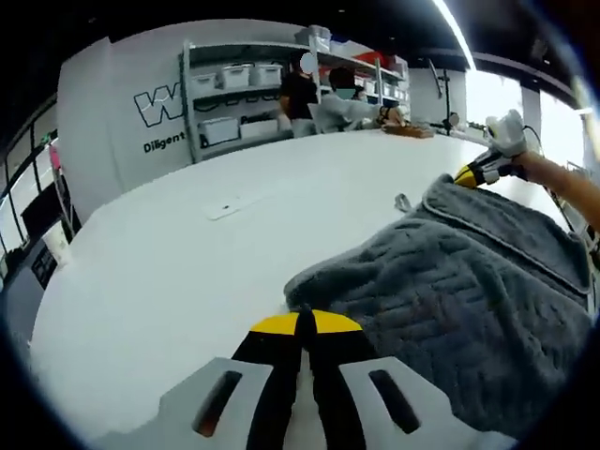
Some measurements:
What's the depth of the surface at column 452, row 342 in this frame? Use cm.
7.6 cm.

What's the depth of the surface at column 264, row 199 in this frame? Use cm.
30.0 cm.

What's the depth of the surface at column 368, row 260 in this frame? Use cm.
15.1 cm.

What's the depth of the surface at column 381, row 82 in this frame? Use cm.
263.0 cm.

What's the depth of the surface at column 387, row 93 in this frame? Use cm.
293.0 cm.

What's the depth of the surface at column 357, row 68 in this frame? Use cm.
263.2 cm.

